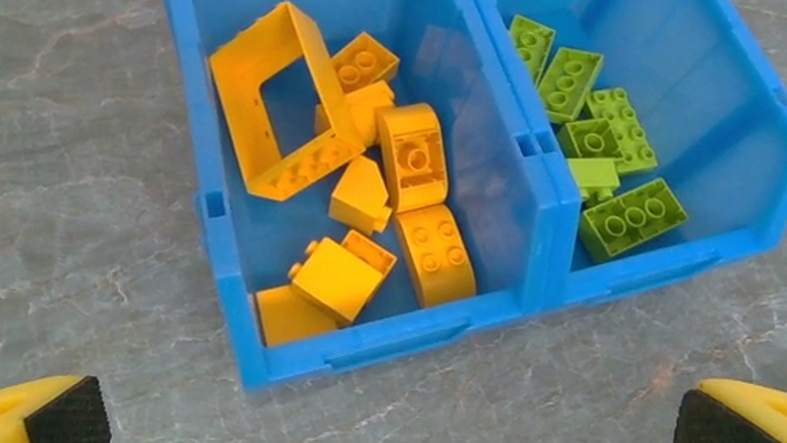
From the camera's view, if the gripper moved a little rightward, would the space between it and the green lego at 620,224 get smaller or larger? smaller
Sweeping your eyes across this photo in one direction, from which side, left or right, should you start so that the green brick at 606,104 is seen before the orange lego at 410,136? right
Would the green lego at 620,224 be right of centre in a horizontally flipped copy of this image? no
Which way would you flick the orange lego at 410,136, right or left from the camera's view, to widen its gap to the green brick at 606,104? left
